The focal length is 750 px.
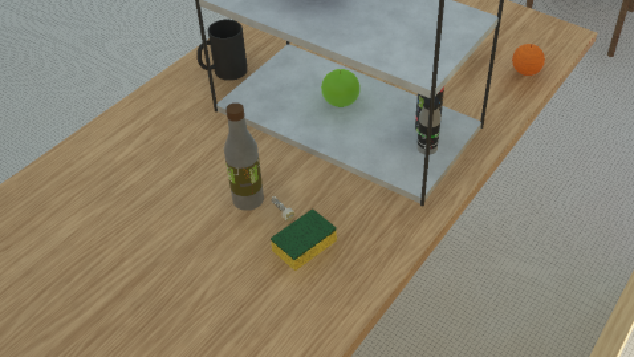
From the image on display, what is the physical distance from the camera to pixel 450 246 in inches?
93.35

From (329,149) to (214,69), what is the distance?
38.1cm

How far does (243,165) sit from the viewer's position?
4.499 feet

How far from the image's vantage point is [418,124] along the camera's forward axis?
5.068 feet

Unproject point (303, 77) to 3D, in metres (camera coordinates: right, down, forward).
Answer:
(-0.030, -0.228, 1.708)

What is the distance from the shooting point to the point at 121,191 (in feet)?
4.940

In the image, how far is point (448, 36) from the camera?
1.354 meters

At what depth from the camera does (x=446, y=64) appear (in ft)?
4.255

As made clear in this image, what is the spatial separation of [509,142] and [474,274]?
2.693ft

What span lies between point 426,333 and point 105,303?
1.092 meters

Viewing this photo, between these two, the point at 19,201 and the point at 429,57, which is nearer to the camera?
the point at 429,57

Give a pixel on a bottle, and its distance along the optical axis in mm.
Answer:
(242, 161), 1364 mm

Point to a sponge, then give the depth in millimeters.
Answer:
[304,239], 1355 millimeters

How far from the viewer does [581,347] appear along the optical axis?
6.878 feet

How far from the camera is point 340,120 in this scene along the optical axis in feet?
5.265

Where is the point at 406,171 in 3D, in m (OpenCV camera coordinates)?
(0.179, -0.013, 1.491)

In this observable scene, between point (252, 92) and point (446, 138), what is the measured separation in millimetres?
441
